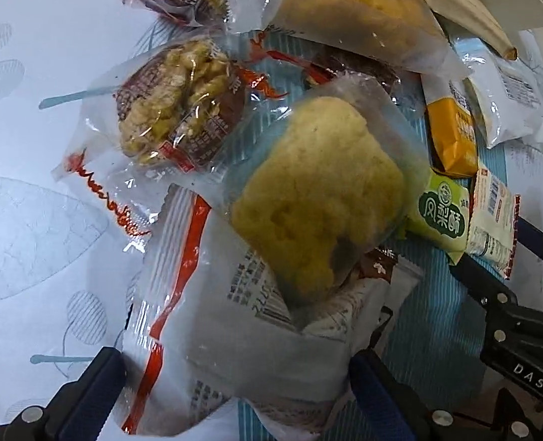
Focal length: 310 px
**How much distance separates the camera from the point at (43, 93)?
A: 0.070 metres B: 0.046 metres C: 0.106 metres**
C

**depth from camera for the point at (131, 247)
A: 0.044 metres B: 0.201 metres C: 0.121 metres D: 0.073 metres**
C

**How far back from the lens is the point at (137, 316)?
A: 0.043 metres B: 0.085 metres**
B

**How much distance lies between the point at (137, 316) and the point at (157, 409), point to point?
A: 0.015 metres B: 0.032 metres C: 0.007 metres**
B

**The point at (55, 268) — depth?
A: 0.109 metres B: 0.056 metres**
A

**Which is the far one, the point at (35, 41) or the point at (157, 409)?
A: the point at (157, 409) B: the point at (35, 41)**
B

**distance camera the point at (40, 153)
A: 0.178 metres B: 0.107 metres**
B

